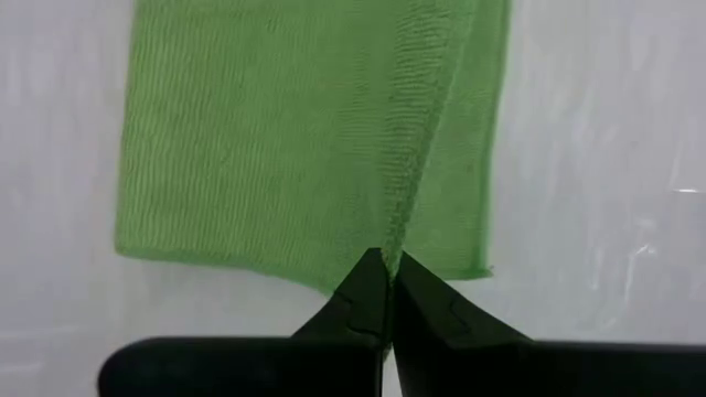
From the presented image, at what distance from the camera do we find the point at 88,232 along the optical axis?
0.156 m

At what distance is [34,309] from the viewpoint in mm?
158

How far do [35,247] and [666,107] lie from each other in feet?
0.991

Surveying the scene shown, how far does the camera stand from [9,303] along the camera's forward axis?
0.513 ft

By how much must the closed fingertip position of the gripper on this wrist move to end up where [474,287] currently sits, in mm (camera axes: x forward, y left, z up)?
(66, -49, -25)

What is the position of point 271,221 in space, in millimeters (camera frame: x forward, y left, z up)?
(156, 36, -9)

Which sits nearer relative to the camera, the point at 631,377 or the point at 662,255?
the point at 631,377

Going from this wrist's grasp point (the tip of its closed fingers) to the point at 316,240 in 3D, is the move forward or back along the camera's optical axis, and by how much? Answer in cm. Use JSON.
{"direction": "forward", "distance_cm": 4.8}

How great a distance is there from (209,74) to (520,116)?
0.141 m

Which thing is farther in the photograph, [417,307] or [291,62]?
[291,62]

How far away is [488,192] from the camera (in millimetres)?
167

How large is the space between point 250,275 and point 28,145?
0.108 metres

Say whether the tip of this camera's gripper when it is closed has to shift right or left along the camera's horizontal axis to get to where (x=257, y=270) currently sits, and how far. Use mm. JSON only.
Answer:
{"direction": "left", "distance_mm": 54}

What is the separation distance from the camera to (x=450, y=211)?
0.162 metres

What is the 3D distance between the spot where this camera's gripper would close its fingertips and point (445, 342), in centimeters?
5.2

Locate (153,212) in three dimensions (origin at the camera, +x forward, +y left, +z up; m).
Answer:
(0.150, 0.085, -0.005)

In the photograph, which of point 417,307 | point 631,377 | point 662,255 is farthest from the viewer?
point 662,255

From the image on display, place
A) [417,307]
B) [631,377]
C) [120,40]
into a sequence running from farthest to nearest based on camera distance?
[120,40] → [417,307] → [631,377]

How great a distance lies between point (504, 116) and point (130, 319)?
197 millimetres

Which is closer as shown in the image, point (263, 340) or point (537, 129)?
point (263, 340)

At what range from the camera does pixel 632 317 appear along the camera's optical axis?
0.187 metres

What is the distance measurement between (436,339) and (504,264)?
13.0 centimetres

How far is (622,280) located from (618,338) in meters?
0.032

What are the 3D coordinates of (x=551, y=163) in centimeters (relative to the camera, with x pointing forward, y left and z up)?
(17.2, -9.5, 1.8)

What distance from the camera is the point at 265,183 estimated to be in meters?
0.154

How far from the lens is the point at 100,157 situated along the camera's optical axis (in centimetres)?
15.3

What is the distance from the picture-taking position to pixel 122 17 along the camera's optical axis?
5.77 inches
